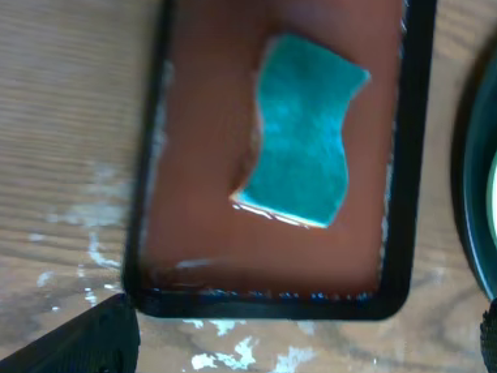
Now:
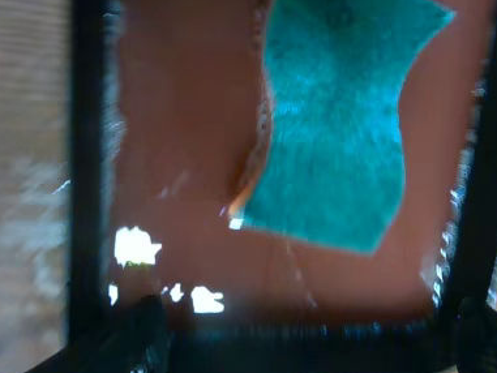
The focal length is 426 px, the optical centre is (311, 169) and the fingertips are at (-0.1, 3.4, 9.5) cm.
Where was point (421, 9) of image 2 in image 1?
[351, 70]
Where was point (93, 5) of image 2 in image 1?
[159, 65]
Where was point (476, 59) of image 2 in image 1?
[390, 108]
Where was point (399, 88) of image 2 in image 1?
[341, 119]
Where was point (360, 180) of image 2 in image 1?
[318, 174]
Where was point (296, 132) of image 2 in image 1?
[277, 142]
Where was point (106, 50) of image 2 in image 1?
[161, 92]
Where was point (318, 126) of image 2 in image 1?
[291, 138]
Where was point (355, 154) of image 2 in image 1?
[314, 157]
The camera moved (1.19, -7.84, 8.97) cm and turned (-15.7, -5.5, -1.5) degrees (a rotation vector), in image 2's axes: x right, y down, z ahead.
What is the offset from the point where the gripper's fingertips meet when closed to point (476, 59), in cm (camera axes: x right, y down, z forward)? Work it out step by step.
Same point in image 1: (390, 108)
Lens distortion: small
Corrected for the turn = (390, 108) rotated by (15.7, 5.5, 1.5) degrees = (445, -20)
Shift in y = -20 - 59 = -79 px
Pixels from centre = -20 - 169 = -189 px
Depth = (focal length * move down - pixels from centre * move ahead) / shift = (426 * (-7.84) - (-189) * 8.97) / (-79) = (-3339.84 - (-1695.33)) / (-79) = -1644.51 / (-79) = 20.8 cm
Right of the camera = (x - centre x) * depth / focal length = (476 - 311) * 20.8 / 426 = 8.1 cm
Down from the camera = (y - centre y) * depth / focal length = (59 - 169) * 20.8 / 426 = -5.4 cm
Offset = (right, down, depth) - fingertips = (8.1, -5.4, 20.8) - (-0.1, 3.4, 9.5) = (8.2, -8.8, 11.3) cm
Would closing now pinch that exact spot? no
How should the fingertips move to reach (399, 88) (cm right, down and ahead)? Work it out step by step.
Same point in image 1: (341, 119)
Lens distortion: small
Corrected for the turn = (341, 119) rotated by (15.7, 5.5, 1.5) degrees = (390, -7)
Shift in y = -7 - 88 = -95 px
Pixels from centre = -7 - 169 = -176 px
Depth = (focal length * move down - pixels from centre * move ahead) / shift = (426 * (-7.84) - (-176) * 8.97) / (-95) = (-3339.84 - (-1578.72)) / (-95) = -1761.12 / (-95) = 18.5 cm
Right of the camera = (x - centre x) * depth / focal length = (399 - 311) * 18.5 / 426 = 3.8 cm
Down from the camera = (y - centre y) * depth / focal length = (88 - 169) * 18.5 / 426 = -3.5 cm
Offset = (right, down, depth) - fingertips = (3.8, -3.5, 18.5) - (-0.1, 3.4, 9.5) = (3.9, -6.9, 9.0) cm
Would closing now pinch that exact spot? no
